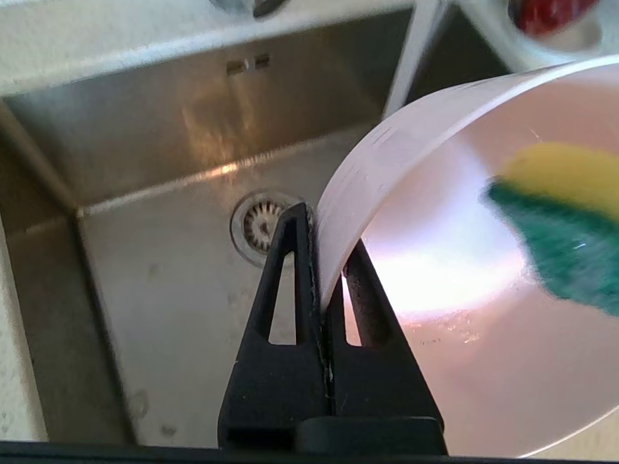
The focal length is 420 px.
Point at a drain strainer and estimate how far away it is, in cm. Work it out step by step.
Position in the image: (260, 208)
Edges: (239, 252), (277, 191)
Size in the image = sqrt((277 - 239)^2 + (252 - 191)^2) = 72 px
Physical size: about 10.3 cm
Depth = focal length * physical size / size in the image = 420 * 10.3 / 72 = 60.1 cm
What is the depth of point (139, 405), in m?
0.475
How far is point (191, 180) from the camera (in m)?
0.576
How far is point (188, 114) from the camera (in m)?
0.466
